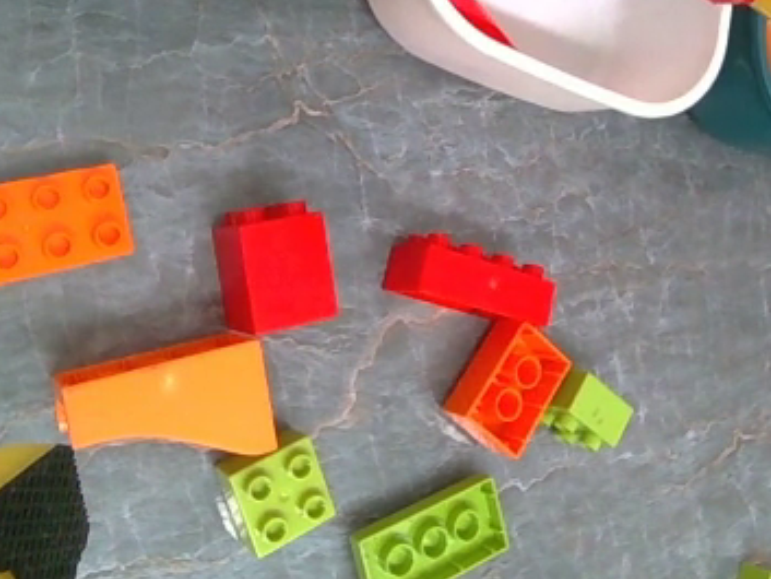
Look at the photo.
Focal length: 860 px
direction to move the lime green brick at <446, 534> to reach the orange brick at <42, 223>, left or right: left
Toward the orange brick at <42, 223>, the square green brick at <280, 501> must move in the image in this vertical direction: up.
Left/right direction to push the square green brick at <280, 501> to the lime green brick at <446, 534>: right.
